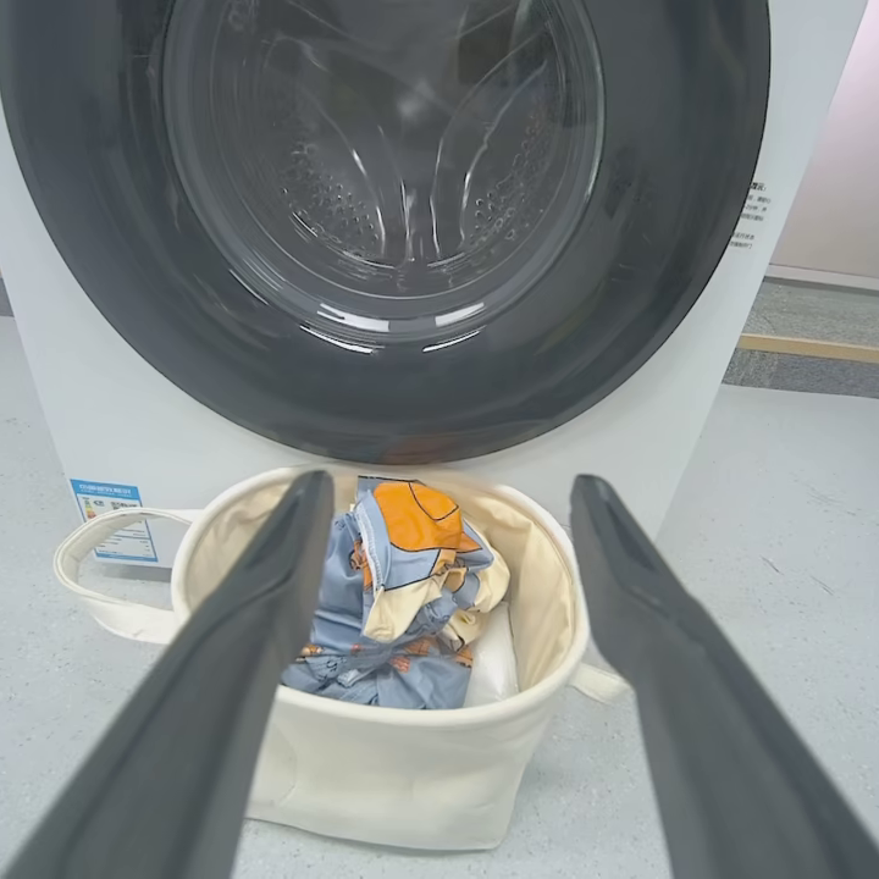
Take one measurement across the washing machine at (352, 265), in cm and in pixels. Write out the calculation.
True span: about 60.9 cm
Opposite edges: (0, 265), (766, 265)
Span in the image = 766 - 0 = 766 px
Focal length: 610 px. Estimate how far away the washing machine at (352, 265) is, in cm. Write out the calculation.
Depth = focal length * true span / span in the image = 610 * 60.9 / 766 = 48.5 cm
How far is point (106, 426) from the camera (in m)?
0.568
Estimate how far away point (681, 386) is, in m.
0.540
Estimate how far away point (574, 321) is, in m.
0.466
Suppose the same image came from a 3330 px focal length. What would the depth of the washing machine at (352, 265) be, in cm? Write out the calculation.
Depth = focal length * true span / span in the image = 3330 * 60.9 / 766 = 264.7 cm
